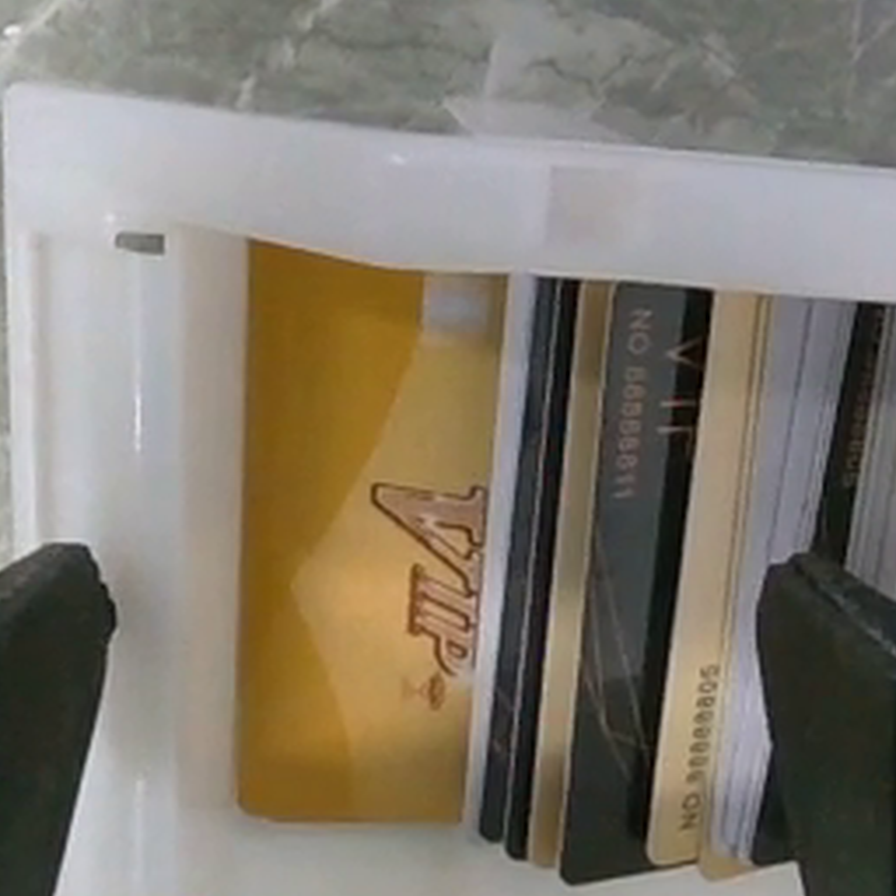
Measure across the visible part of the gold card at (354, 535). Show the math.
Actual size ≈ 3.2 cm
Endpoints: (244, 532), (486, 540)
Size in pixels = √((486 - 244)² + (540 - 532)²) = 242 px
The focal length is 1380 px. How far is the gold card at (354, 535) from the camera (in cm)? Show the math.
Distance = focal length · actual size / size in pixels = 1380 · 3.2 / 242 = 18.2 cm
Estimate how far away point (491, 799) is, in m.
0.193
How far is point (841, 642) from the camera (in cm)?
11.0
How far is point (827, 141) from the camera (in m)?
0.188
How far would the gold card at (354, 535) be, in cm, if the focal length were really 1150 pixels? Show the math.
Distance = focal length · actual size / size in pixels = 1150 · 3.2 / 242 = 15.2 cm
